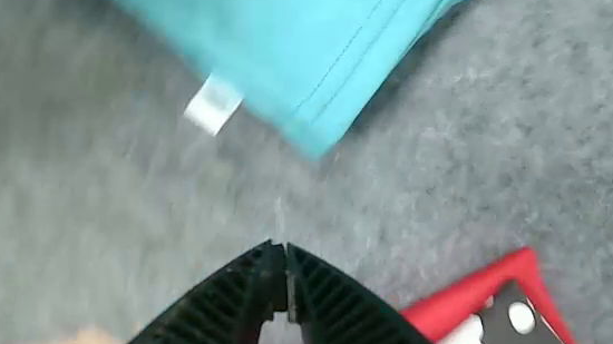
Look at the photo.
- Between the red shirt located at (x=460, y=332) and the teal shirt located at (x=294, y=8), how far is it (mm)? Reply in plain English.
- As the crow flies, the teal shirt located at (x=294, y=8) to the red shirt located at (x=460, y=332) is 149mm.
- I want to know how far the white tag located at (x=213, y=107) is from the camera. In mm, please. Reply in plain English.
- The white tag located at (x=213, y=107) has a depth from the camera of 204mm.
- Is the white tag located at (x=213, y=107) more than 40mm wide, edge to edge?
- no
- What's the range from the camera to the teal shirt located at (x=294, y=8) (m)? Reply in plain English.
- In this image, the depth of the teal shirt located at (x=294, y=8) is roughly 0.193m.
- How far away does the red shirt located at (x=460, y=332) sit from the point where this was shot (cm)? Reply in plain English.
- The red shirt located at (x=460, y=332) lies at roughly 21.7cm from the camera.
